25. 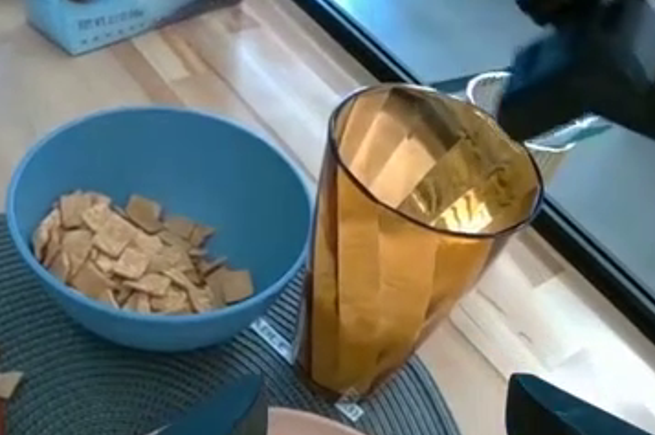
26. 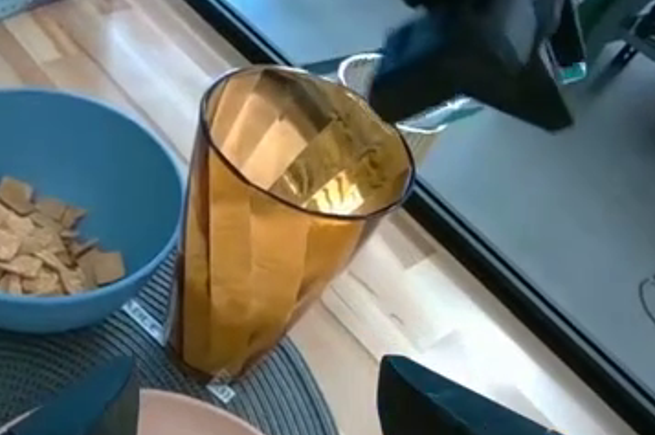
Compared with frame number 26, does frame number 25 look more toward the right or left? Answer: Left.
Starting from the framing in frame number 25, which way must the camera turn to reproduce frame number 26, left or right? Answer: Right.
